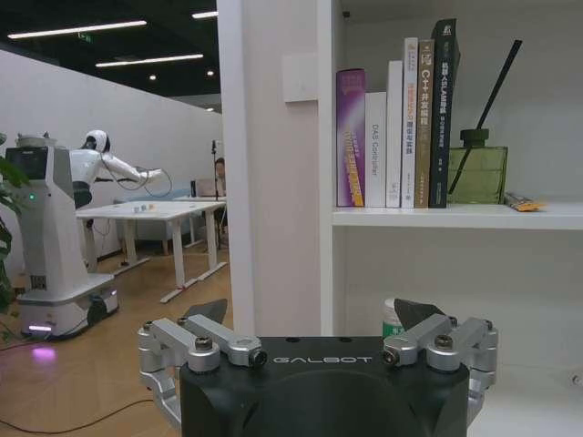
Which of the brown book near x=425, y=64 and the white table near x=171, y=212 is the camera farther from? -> the white table
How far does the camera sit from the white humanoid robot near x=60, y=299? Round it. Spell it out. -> two hundred twenty-nine centimetres
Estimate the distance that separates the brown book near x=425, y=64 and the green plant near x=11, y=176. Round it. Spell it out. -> two hundred twenty centimetres
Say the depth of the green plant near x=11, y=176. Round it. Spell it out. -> one hundred ninety centimetres
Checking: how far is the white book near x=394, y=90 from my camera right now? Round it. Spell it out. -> fifty-one centimetres
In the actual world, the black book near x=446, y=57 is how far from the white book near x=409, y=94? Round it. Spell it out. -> seven centimetres
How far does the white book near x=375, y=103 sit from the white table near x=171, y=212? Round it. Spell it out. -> two hundred ninety-three centimetres
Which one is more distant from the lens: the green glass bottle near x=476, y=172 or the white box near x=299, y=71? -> the white box
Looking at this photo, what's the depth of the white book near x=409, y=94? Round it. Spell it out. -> fifty-one centimetres
